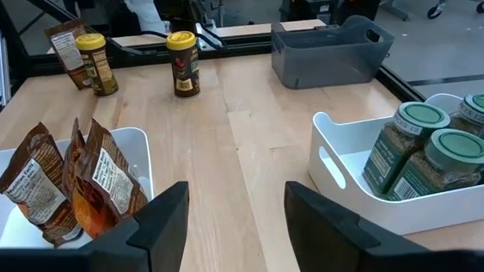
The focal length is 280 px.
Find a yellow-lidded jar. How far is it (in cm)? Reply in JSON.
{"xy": [91, 40], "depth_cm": 47.2}
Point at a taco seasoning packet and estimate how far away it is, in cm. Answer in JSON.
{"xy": [108, 187], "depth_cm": 25.1}
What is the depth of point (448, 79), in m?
2.101
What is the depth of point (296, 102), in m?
0.494
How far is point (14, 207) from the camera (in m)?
0.346
